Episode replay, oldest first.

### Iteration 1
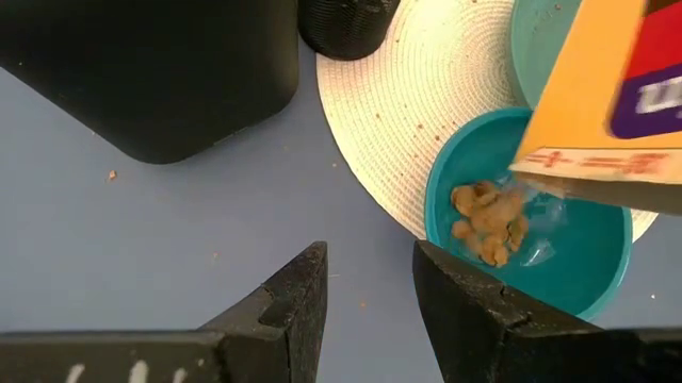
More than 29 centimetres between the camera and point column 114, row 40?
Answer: no

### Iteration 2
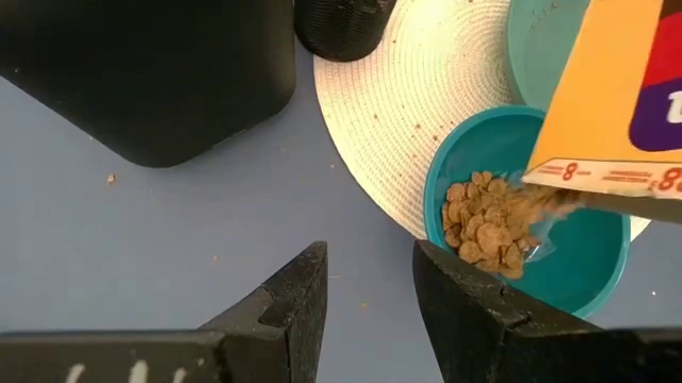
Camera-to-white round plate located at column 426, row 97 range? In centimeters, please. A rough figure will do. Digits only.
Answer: 32
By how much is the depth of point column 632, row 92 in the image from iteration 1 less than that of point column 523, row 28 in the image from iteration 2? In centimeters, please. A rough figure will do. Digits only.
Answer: 16
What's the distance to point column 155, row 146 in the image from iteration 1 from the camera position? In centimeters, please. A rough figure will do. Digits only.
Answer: 22
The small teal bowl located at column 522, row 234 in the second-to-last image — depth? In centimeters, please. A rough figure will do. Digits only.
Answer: 27
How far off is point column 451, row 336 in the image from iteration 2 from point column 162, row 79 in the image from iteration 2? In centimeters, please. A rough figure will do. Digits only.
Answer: 17
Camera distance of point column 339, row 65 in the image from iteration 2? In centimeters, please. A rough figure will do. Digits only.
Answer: 30
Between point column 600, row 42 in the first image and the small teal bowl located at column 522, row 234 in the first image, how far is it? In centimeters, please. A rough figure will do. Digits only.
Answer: 14
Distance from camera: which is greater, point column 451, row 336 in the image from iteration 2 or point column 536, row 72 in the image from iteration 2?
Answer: point column 536, row 72 in the image from iteration 2
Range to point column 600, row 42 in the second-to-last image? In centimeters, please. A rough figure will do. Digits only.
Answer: 19
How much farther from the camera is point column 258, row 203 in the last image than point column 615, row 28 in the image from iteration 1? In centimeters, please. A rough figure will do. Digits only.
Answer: 9
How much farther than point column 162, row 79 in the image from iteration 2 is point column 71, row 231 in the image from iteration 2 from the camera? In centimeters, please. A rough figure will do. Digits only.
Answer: 8
